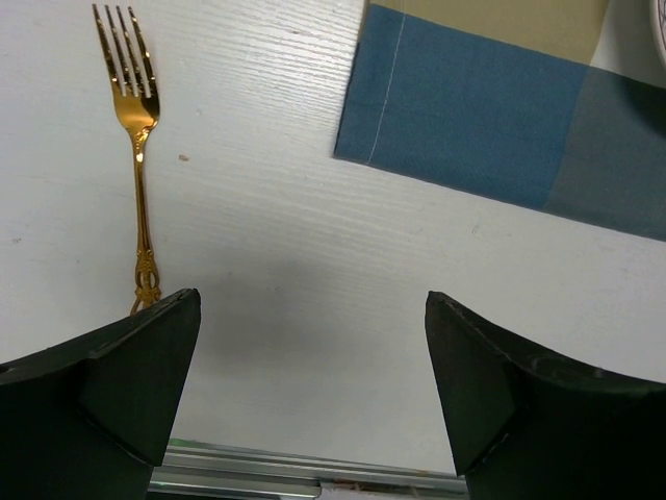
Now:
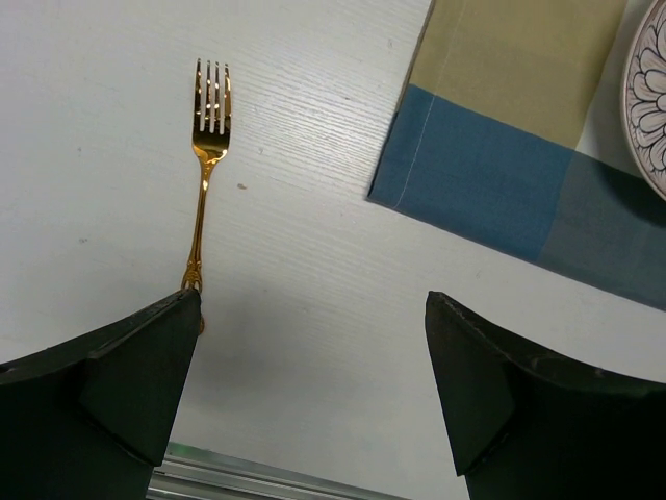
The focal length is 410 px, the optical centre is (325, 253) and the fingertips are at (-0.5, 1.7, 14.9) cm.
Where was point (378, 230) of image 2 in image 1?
[351, 191]
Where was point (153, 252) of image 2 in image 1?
[96, 244]
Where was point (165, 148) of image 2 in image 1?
[86, 122]
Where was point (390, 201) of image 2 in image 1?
[361, 156]
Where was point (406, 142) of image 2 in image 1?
[374, 80]
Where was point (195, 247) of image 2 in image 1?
[142, 234]
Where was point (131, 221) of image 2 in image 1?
[64, 212]
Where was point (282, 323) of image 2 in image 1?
[254, 306]
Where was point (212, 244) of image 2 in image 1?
[161, 229]
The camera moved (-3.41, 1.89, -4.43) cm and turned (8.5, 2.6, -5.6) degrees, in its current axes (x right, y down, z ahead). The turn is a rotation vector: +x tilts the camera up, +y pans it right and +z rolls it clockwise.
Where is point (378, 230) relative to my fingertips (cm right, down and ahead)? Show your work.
In image 1: (351, 191)
Lens distortion: small
Without the rotation = (351, 191) rotated by (-8.5, -2.6, 5.6) degrees = (335, 254)
Shift in x = 335 - 378 = -43 px
Pixels from centre = 335 - 325 = 10 px
Depth = (focal length * move right - pixels from centre * move ahead) / shift = (410 * (-3.41) - 10 * (-4.43)) / (-43) = (-1398.1 - (-44.3)) / (-43) = -1353.8 / (-43) = 31.5 cm
Right of the camera = (x - centre x) * depth / focal length = (378 - 325) * 31.5 / 410 = 4.1 cm
Down from the camera = (y - centre y) * depth / focal length = (230 - 253) * 31.5 / 410 = -1.8 cm
From the fingertips = (right, down, depth) - fingertips = (4.1, -1.8, 31.5) - (-0.5, 1.7, 14.9) = (4.6, -3.5, 16.6) cm
Between the fingers? no
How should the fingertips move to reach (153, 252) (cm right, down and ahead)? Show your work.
In image 1: (96, 244)
Lens distortion: small
Without the rotation = (96, 244) rotated by (-8.5, -2.6, 5.6) degrees = (69, 282)
Shift in x = 69 - 153 = -84 px
Pixels from centre = 69 - 325 = -256 px
Depth = (focal length * move right - pixels from centre * move ahead) / shift = (410 * (-3.41) - (-256) * (-4.43)) / (-84) = (-1398.1 - 1134.08) / (-84) = -2532.18 / (-84) = 30.1 cm
Right of the camera = (x - centre x) * depth / focal length = (153 - 325) * 30.1 / 410 = -12.6 cm
Down from the camera = (y - centre y) * depth / focal length = (252 - 253) * 30.1 / 410 = -0.1 cm
From the fingertips = (right, down, depth) - fingertips = (-12.6, -0.1, 30.1) - (-0.5, 1.7, 14.9) = (-12.1, -1.8, 15.2) cm
Between the fingers? no
